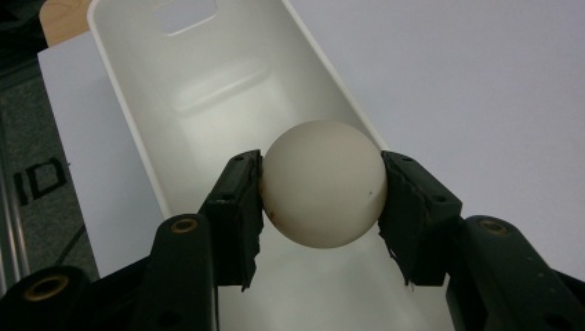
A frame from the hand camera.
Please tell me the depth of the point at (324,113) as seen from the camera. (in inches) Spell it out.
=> seven inches
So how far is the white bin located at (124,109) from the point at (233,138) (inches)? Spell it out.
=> four inches
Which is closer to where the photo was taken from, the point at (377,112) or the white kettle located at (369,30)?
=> not found
